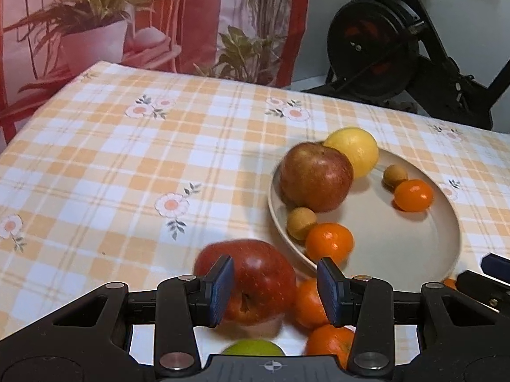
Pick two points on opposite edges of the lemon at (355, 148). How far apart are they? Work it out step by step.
Actual size ≈ 5.2 cm
Endpoints: (338, 129), (373, 167)
Size in pixels = √((373 − 338)² + (167 − 129)²) = 52 px
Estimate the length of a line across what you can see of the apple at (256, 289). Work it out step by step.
Actual size ≈ 6.0 cm
Endpoints: (223, 241), (275, 316)
Size in pixels = √((275 − 223)² + (316 − 241)²) = 91 px
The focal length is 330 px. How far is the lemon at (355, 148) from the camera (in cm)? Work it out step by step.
Distance from the camera = focal length × actual size / size in pixels = 330 × 5.2 / 52 = 33.0 cm
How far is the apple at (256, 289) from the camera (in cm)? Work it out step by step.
Distance from the camera = focal length × actual size / size in pixels = 330 × 6.0 / 91 = 21.8 cm
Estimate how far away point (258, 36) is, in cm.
87.2
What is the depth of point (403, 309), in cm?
9.5
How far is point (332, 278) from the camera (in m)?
0.122
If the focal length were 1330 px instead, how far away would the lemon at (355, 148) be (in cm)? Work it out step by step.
Distance from the camera = focal length × actual size / size in pixels = 1330 × 5.2 / 52 = 133.0 cm
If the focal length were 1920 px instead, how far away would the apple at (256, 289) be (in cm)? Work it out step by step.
Distance from the camera = focal length × actual size / size in pixels = 1920 × 6.0 / 91 = 126.6 cm
